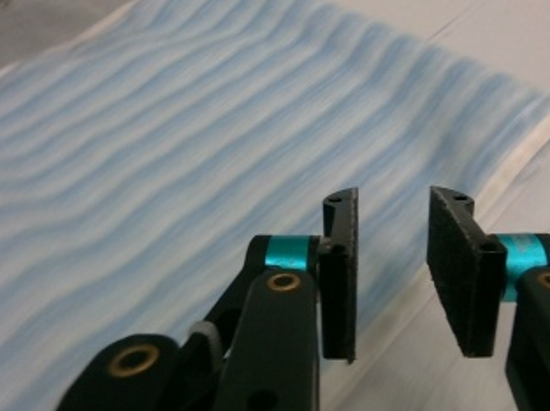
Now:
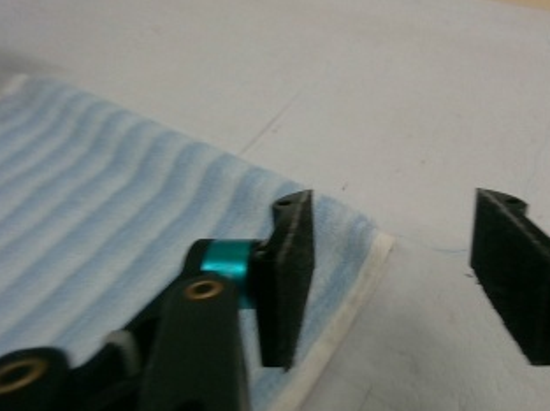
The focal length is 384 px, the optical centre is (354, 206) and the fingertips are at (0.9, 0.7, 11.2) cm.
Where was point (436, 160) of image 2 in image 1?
out of view
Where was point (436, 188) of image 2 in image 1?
out of view
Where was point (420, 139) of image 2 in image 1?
out of view
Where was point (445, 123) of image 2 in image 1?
out of view
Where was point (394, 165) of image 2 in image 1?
out of view
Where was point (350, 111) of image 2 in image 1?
[517, 25]
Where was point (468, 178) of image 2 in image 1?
out of view
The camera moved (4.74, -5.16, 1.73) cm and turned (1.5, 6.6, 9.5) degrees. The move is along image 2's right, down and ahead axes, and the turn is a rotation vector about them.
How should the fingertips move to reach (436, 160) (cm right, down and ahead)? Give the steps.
In image 1: out of view, so can't triangulate
Depth ≈ 18.5 cm
Right of the camera = (x - centre x) × depth / focal length = (436 - 354) × 18.5 / 384 = 4.0 cm
Down from the camera = (y - centre y) × depth / focal length = (160 - 206) × 18.5 / 384 = -2.2 cm
From the fingertips = (right, down, depth) - fingertips = (4.0, -2.2, 18.5) - (0.9, 0.7, 11.2) = (3.1, -2.9, 7.3) cm
If I closed now, would that point be between the fingertips? no
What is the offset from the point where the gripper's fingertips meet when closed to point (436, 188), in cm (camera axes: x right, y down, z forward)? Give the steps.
In image 1: out of view, so can't triangulate
Depth ≈ 17.5 cm
Right of the camera = (x - centre x) × depth / focal length = (436 - 354) × 17.5 / 384 = 3.7 cm
Down from the camera = (y - centre y) × depth / focal length = (188 - 206) × 17.5 / 384 = -0.8 cm
From the fingertips = (right, down, depth) - fingertips = (3.7, -0.8, 17.5) - (0.9, 0.7, 11.2) = (2.8, -1.5, 6.3) cm
If I closed now, would that point be between the fingertips? no
